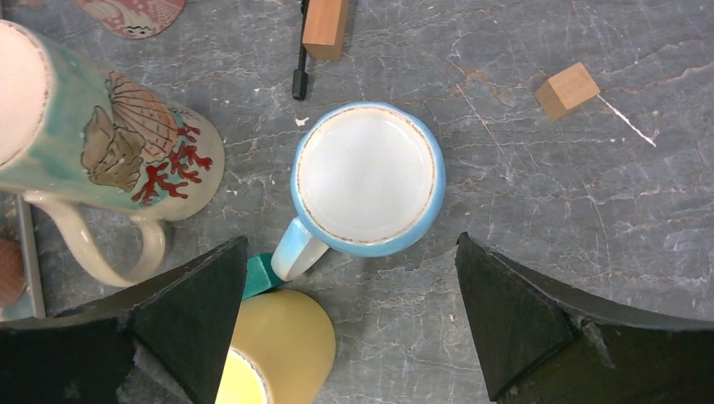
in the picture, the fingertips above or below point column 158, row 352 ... above
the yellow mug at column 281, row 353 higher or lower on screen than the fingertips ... lower
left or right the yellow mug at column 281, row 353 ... left
